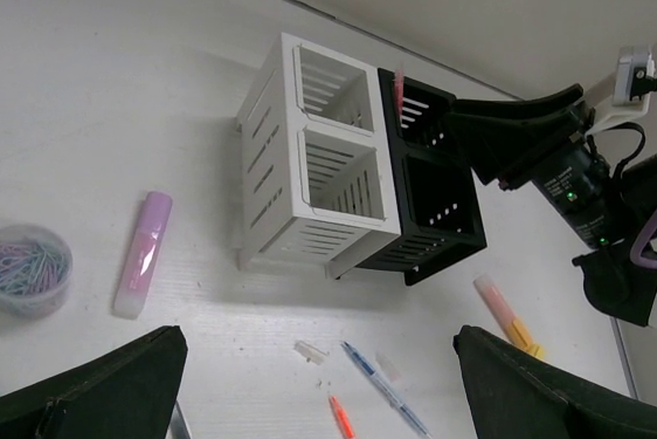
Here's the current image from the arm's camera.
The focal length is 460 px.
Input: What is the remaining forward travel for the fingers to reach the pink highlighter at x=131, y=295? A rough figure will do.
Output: Roughly 16 centimetres.
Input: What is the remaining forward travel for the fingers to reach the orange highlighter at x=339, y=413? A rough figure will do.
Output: Roughly 11 centimetres.
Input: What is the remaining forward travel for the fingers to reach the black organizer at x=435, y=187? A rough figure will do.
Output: Roughly 32 centimetres.
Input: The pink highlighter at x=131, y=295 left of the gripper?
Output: Yes.
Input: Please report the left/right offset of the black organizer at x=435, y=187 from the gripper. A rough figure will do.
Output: 11 centimetres right.
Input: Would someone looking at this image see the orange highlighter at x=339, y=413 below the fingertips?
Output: Yes.
